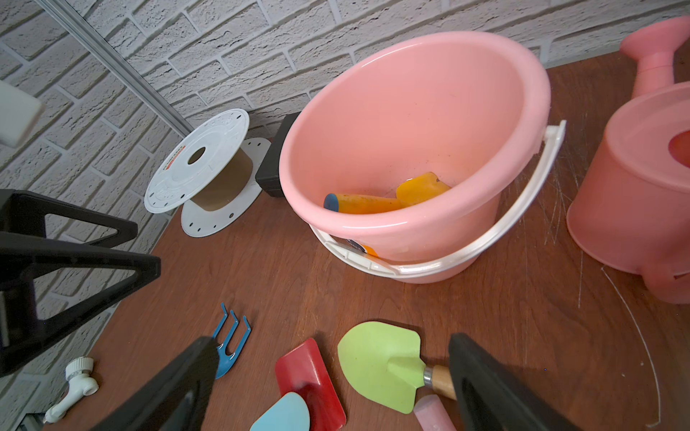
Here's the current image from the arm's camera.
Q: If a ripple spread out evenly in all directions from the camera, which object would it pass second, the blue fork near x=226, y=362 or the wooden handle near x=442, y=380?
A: the blue fork
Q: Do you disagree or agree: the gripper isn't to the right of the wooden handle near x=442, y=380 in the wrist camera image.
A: agree
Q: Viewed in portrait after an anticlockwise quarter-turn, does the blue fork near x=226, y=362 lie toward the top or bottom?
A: bottom
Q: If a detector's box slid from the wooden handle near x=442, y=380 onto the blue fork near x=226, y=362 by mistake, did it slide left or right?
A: left
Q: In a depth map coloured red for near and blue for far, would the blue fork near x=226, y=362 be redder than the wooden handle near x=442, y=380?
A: no
